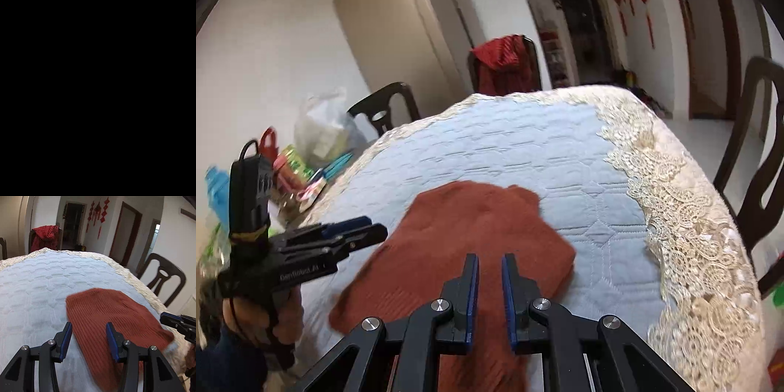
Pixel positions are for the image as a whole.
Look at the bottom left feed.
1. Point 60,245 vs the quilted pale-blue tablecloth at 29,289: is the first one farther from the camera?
yes
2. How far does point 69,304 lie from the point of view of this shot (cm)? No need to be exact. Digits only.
19
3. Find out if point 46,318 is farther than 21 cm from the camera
no
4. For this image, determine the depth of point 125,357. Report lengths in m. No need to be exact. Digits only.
0.06
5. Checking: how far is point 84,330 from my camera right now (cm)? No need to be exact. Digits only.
14
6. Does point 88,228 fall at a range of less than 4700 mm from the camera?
yes
